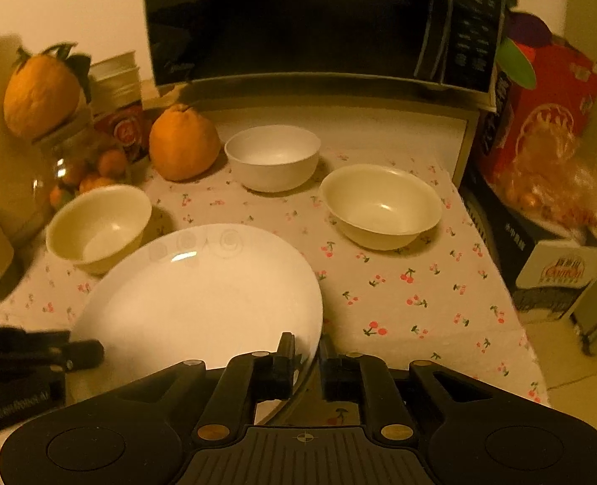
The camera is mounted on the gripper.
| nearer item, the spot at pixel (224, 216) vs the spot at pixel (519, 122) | The spot at pixel (224, 216) |
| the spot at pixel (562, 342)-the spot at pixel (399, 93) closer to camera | The spot at pixel (399, 93) |
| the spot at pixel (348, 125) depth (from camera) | 428 millimeters |
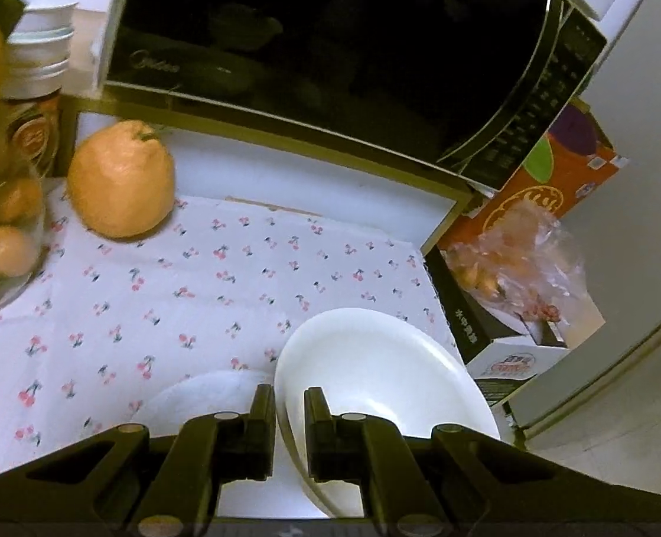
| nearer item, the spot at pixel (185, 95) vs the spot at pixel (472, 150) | The spot at pixel (185, 95) |
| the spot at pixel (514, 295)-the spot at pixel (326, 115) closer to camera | The spot at pixel (326, 115) |
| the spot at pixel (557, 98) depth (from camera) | 411 millimeters |
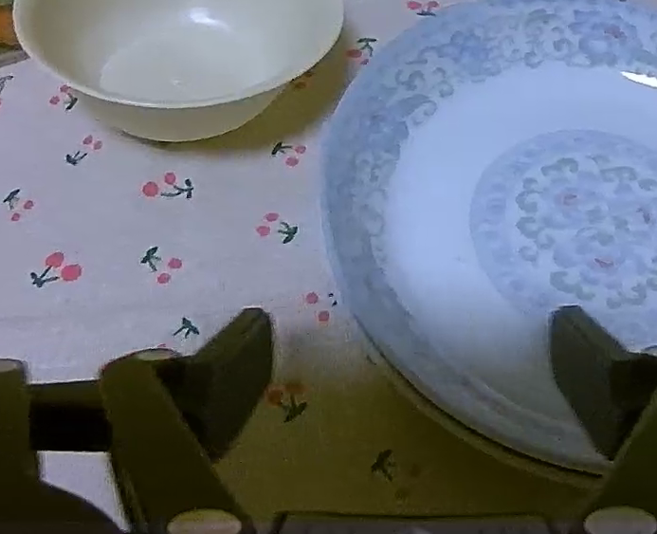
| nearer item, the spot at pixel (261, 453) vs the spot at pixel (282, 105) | The spot at pixel (261, 453) |
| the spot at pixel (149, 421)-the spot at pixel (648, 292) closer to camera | The spot at pixel (149, 421) |
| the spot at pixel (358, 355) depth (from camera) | 201 millimeters |
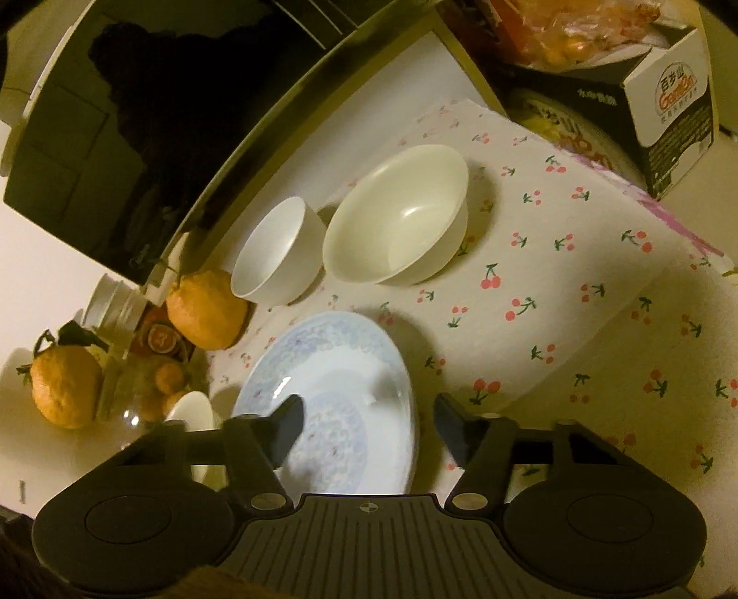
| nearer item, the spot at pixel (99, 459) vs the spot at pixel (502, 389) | The spot at pixel (502, 389) |
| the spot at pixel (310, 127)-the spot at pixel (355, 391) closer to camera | The spot at pixel (355, 391) |
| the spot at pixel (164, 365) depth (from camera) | 350 millimeters |
